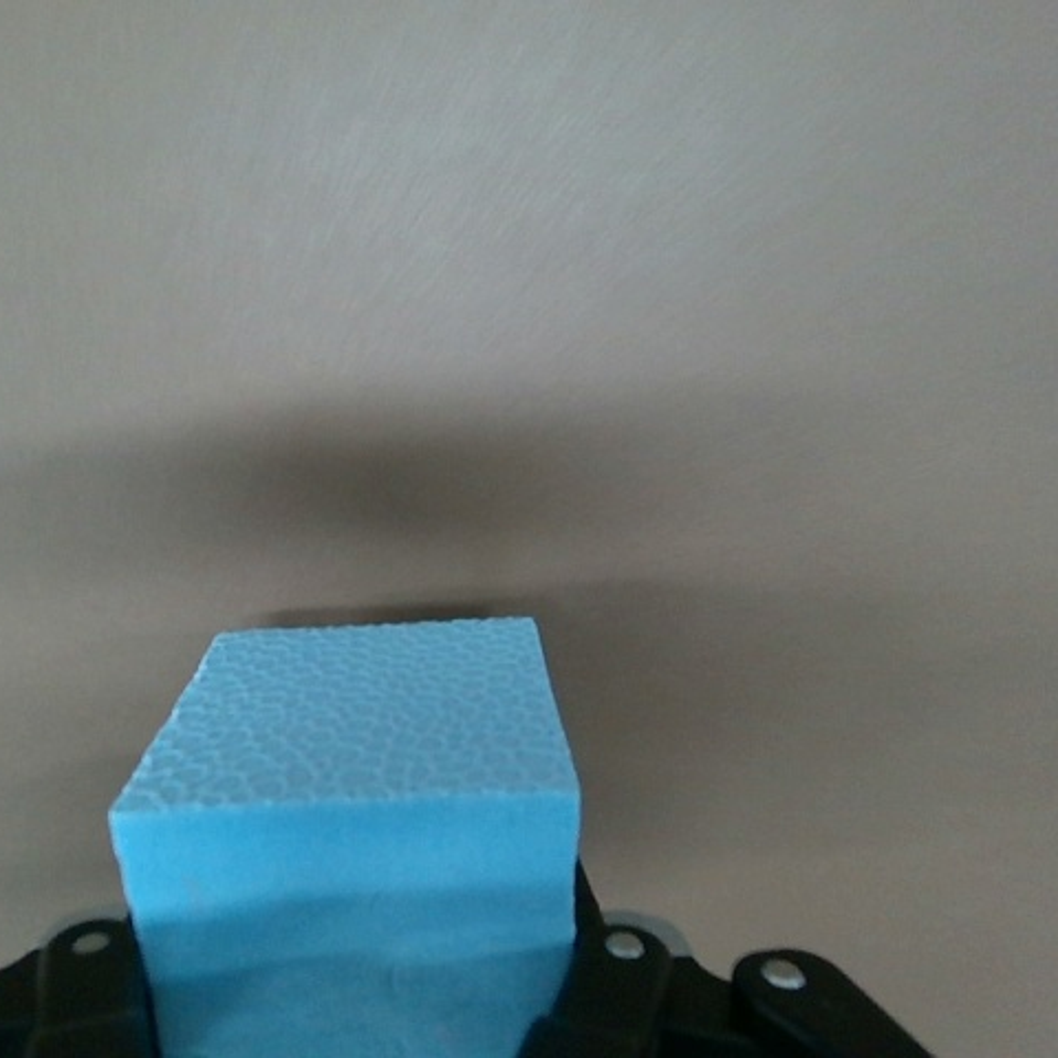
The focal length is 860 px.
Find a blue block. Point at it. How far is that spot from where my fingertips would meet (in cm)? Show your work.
Where the fingertips would meet: at (380, 861), depth ≈ 16.4 cm
Blue block: at (347, 821), depth ≈ 10.7 cm
Ahead = object depth − fingertip depth = 10.7 − 16.4 = -5.7 cm
Right of the fingertips ≈ -0.1 cm
Down from the fingertips ≈ -2.7 cm
Total distance = √(ahead² + right² + down²) = √((-5.7)² + (-0.1)² + (-2.7)²) = 6.3 cm
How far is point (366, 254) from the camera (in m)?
0.160
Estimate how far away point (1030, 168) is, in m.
0.156
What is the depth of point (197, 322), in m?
0.163
